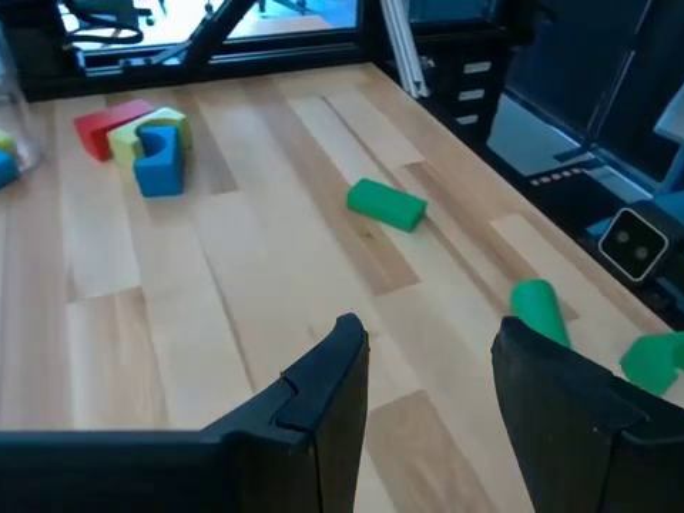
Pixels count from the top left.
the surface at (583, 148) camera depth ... 206.6 centimetres.
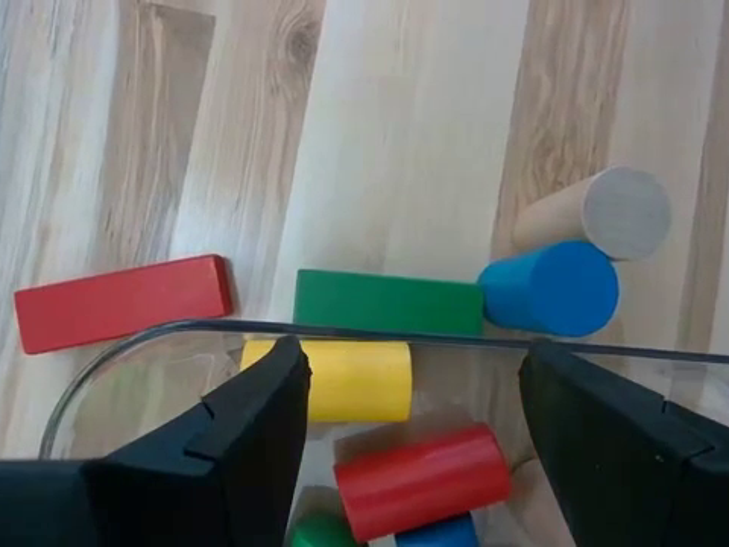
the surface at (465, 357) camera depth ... 20.7 centimetres.
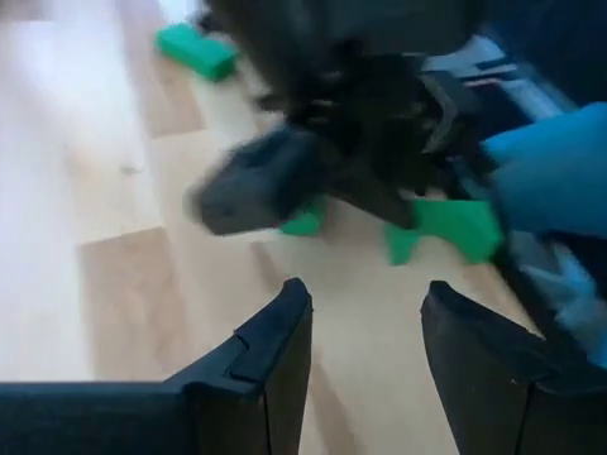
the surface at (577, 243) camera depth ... 76.8 centimetres.
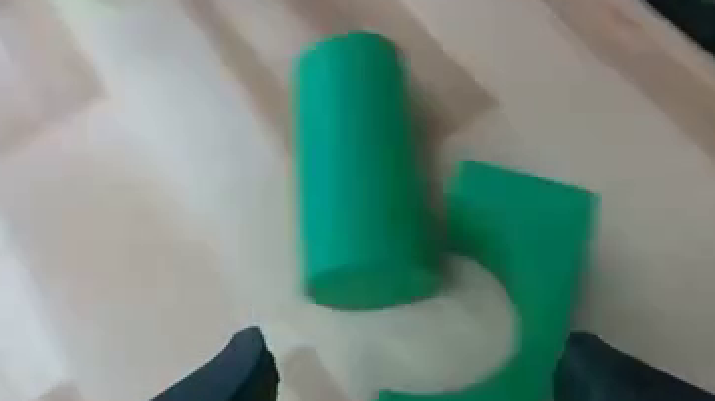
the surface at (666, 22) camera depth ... 18.3 centimetres.
